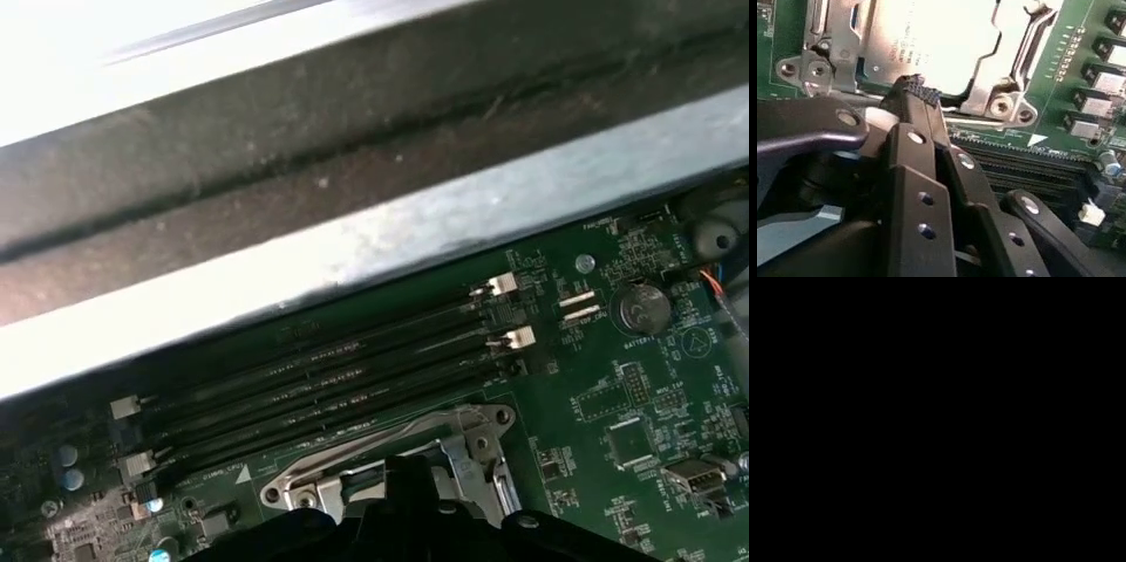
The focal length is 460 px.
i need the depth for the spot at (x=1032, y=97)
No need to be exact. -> 18cm
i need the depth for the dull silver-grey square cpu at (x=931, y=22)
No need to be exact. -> 15cm
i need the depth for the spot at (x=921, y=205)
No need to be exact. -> 9cm
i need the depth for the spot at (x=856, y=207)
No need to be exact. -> 11cm
